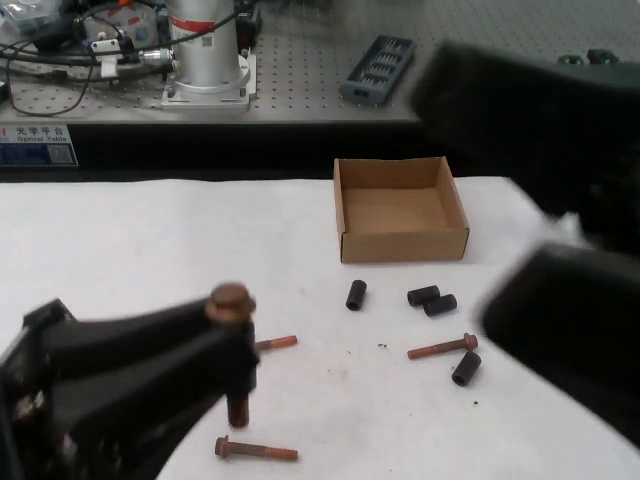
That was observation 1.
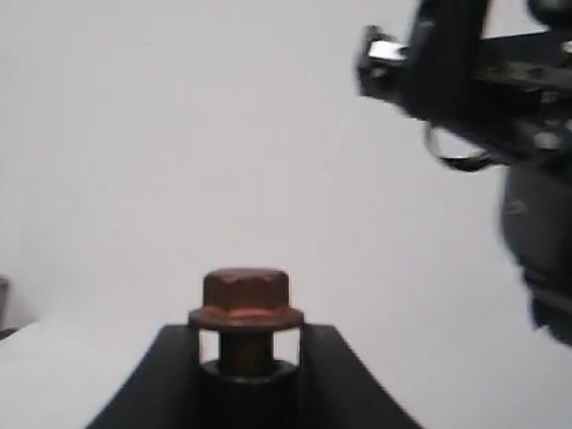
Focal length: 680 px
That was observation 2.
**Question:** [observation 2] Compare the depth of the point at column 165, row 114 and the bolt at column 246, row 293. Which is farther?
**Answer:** point at column 165, row 114

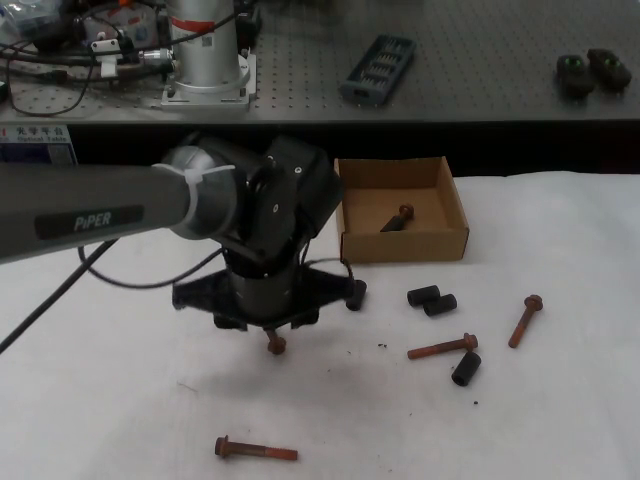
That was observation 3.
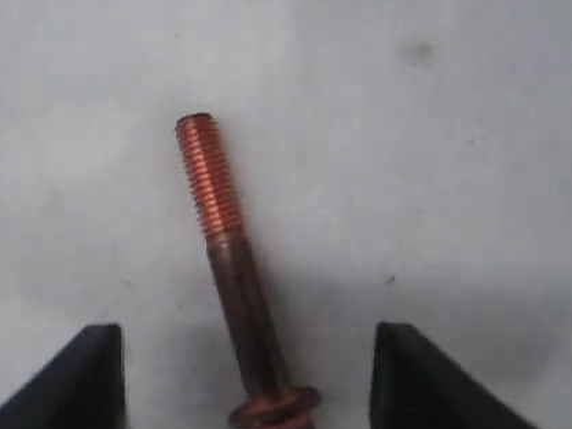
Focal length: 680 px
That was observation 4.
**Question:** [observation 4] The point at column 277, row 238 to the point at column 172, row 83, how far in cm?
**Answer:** 4.4

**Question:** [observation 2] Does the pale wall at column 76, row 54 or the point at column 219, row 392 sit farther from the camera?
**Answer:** pale wall at column 76, row 54

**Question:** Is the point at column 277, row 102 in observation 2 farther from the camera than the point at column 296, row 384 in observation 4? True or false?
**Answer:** true

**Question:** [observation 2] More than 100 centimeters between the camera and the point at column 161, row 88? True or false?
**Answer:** false

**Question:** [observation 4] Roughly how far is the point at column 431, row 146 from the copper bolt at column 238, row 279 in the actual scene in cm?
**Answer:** 5.6

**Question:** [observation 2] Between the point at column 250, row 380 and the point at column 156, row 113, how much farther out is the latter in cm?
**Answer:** 50.9

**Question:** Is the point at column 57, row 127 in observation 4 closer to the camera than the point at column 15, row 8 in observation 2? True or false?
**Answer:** true

